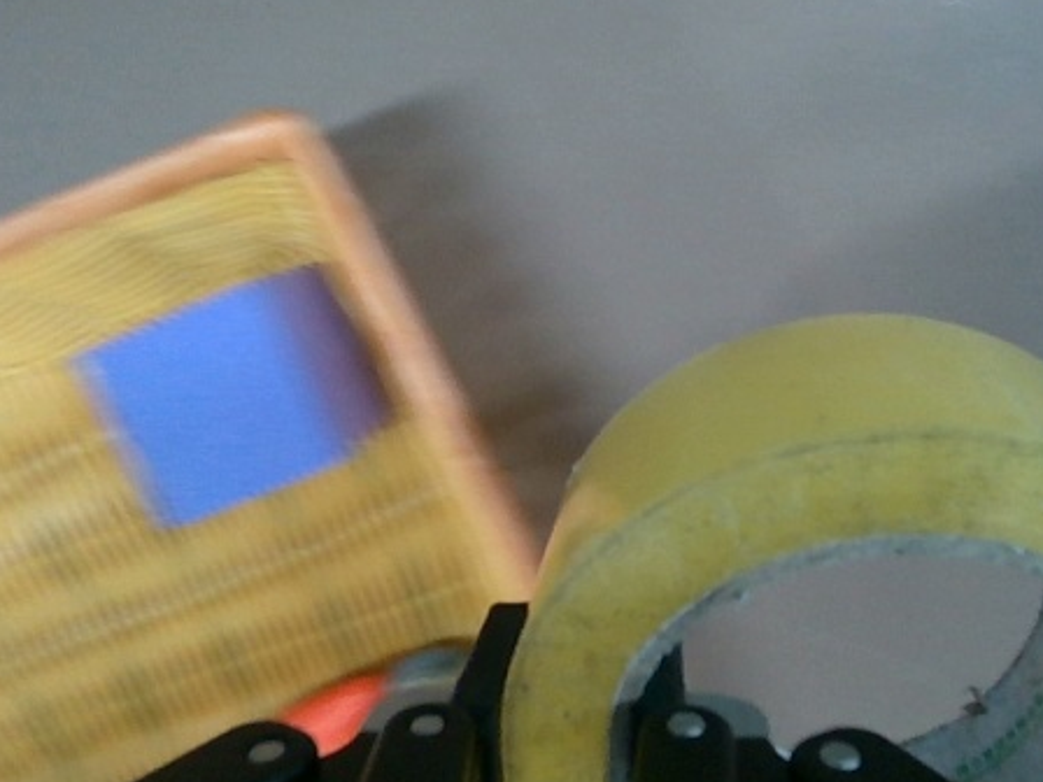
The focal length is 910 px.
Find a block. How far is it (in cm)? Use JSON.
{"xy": [236, 389], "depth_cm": 26.9}
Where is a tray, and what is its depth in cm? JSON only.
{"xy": [24, 576], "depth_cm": 35.0}
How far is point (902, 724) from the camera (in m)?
0.36
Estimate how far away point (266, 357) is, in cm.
26.7
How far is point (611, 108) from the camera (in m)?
0.32
